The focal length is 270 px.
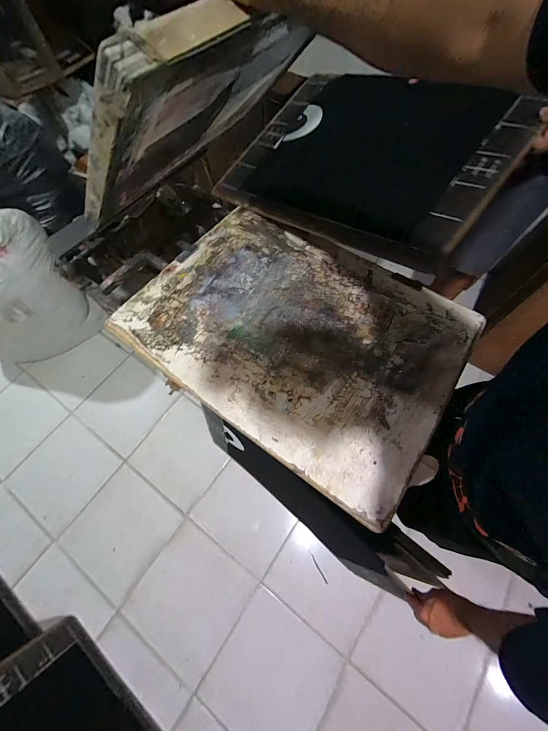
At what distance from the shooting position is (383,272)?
782 mm

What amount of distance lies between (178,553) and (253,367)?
39.60 inches

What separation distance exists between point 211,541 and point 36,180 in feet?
5.740

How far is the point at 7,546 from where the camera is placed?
3.821ft

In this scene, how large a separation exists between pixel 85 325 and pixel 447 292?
1.813 meters

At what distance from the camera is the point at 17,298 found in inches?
43.14

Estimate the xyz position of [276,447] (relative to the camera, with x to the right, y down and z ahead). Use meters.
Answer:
(0.005, 0.173, 0.581)

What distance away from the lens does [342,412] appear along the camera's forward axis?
2.013 feet

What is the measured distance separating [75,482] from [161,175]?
1.367 meters

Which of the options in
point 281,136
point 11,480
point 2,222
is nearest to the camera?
point 281,136

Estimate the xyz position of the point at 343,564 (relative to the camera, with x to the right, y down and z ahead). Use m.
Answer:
(0.275, 0.790, 1.090)

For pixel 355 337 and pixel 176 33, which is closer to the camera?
pixel 176 33

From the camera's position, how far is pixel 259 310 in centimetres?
72.6

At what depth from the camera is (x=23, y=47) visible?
116.1 centimetres

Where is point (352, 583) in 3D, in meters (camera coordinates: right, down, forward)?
(0.312, 0.868, 1.094)

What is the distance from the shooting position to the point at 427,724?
0.942m

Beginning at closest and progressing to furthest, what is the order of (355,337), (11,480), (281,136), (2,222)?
(355,337), (281,136), (2,222), (11,480)

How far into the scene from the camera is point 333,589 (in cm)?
109.7

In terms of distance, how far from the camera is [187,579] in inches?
44.20

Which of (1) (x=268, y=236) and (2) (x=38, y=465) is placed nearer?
(1) (x=268, y=236)

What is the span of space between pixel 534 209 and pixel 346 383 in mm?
985

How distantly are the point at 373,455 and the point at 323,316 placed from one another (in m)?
0.357

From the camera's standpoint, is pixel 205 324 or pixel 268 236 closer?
pixel 205 324
